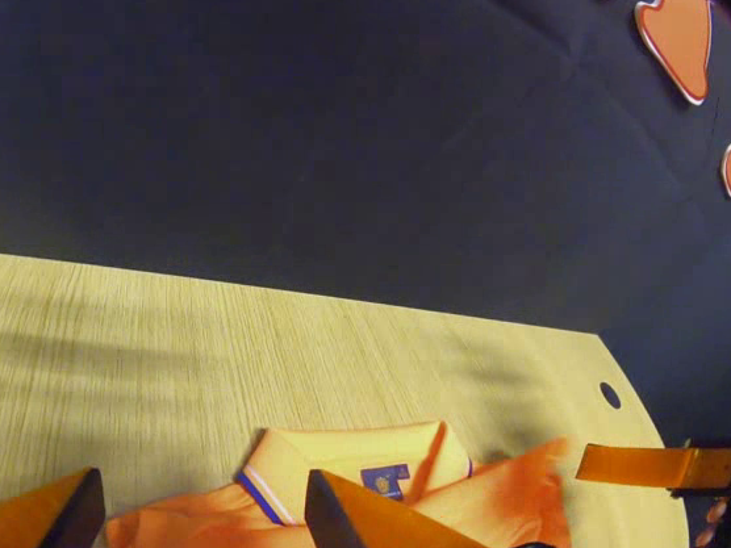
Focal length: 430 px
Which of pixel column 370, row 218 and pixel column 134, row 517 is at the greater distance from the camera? pixel column 370, row 218
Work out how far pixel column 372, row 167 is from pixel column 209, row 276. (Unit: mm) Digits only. 162
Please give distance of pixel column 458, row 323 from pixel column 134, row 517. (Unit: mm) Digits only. 378
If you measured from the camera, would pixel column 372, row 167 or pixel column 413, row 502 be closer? pixel column 413, row 502
